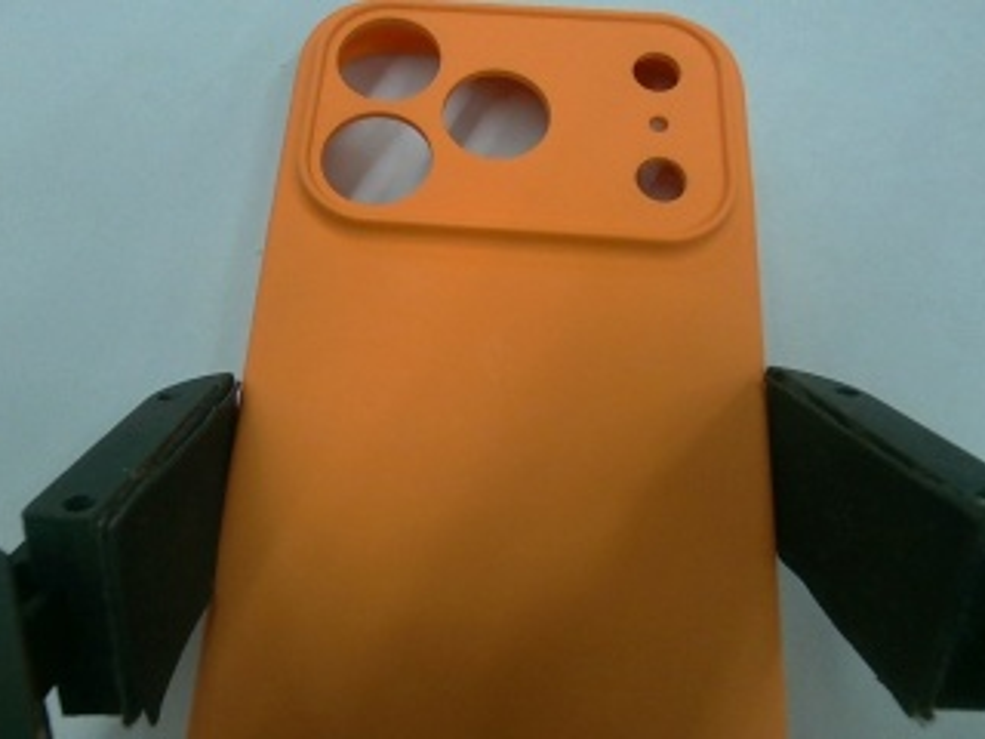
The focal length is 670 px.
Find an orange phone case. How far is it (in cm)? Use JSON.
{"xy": [497, 577], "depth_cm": 8.0}
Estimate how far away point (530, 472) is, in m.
0.08
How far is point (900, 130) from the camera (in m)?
0.12
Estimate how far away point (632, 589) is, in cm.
7.9
